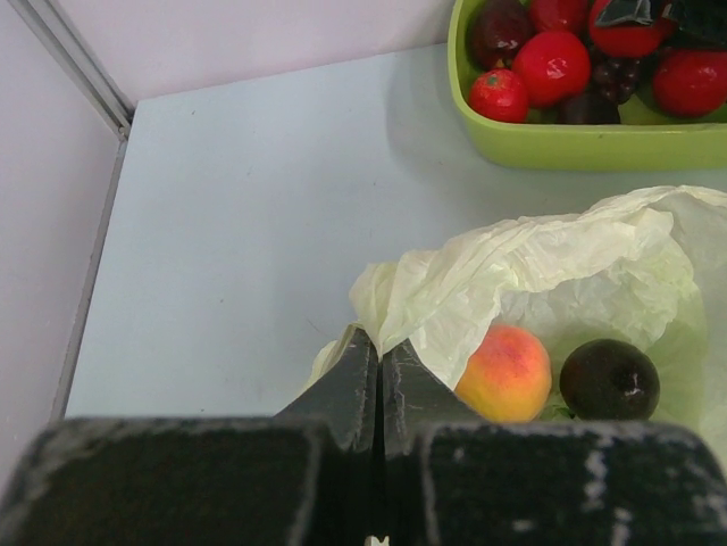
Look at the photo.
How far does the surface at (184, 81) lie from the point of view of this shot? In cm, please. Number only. 66.8
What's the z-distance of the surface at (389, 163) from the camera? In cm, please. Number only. 54.5
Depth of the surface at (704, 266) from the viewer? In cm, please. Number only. 33.3
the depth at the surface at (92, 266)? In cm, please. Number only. 56.2
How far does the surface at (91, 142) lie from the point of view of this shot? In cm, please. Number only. 64.2
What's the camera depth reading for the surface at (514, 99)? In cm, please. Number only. 48.8
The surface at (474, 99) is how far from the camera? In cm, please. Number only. 50.0
